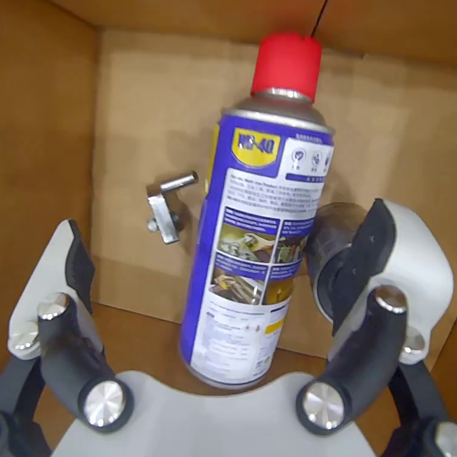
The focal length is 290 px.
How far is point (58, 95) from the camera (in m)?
0.164
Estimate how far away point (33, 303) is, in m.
0.082
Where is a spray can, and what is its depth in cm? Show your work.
Position in the image: (261, 224)
Edges: (204, 200), (312, 222)
Apparent size = sqrt((312 - 204)**2 + (222 - 200)**2) = 110 px
Real size ~ 6.0 cm
Depth = focal length * real size / apparent size = 290 * 6.0 / 110 = 15.8 cm
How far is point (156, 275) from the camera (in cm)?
23.5
